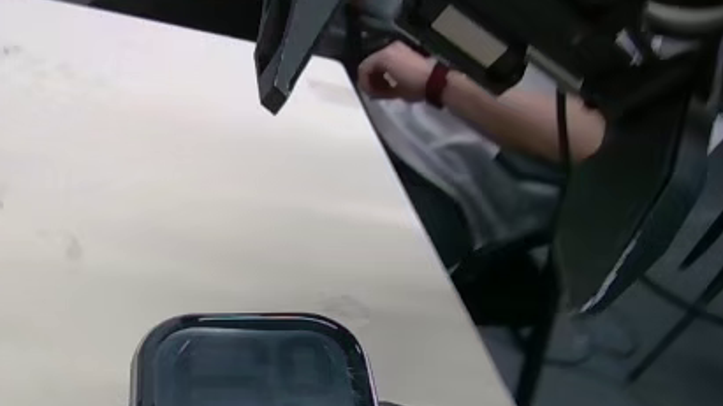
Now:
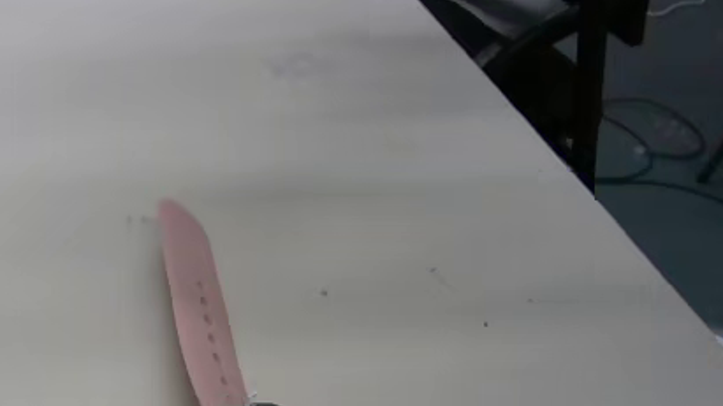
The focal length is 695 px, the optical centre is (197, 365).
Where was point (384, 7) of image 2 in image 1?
[413, 260]
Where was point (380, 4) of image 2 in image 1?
[411, 256]
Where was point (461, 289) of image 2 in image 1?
out of view
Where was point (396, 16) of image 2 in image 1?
[423, 272]
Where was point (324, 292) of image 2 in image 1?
out of view
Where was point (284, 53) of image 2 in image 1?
[332, 290]
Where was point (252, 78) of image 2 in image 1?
[306, 310]
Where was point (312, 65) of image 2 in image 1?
[354, 308]
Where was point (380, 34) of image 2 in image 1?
[409, 288]
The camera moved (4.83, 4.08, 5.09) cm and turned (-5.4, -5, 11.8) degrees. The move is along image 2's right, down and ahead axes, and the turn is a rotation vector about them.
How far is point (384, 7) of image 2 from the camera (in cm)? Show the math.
Same point in image 1: (413, 260)
Lens distortion: small
Corrected for the turn = (413, 260) rotated by (5.4, 5, -11.8) degrees = (452, 137)
Shift in y = 137 - 7 = 130 px
Pixels from centre = 137 - 365 = -228 px
Depth = (focal length · move down - pixels from centre · move ahead) / shift = (695 · 4.08 - (-228) · 5.09) / 130 = (2835.6 - (-1160.52)) / 130 = 3996.12 / 130 = 30.7 cm
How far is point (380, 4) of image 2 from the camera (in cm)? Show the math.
Same point in image 1: (411, 256)
Lens distortion: small
Corrected for the turn = (411, 256) rotated by (5.4, 5, -11.8) degrees = (449, 133)
Shift in y = 133 - 4 = 129 px
Pixels from centre = 133 - 365 = -232 px
Depth = (focal length · move down - pixels from centre · move ahead) / shift = (695 · 4.08 - (-232) · 5.09) / 129 = (2835.6 - (-1180.88)) / 129 = 4016.48 / 129 = 31.1 cm
